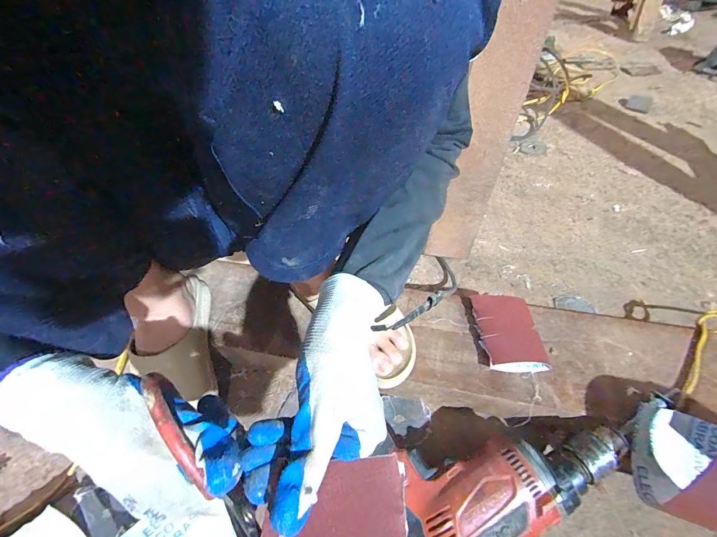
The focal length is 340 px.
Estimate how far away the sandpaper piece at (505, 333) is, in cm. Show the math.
Opposite edges: (490, 294), (521, 373)
Physical size ~ 11.0 cm
Apparent size = sqrt((521 - 490)**2 + (373 - 294)**2) = 85 px
Distance = focal length * physical size / apparent size = 340 * 11.0 / 85 = 44.0 cm
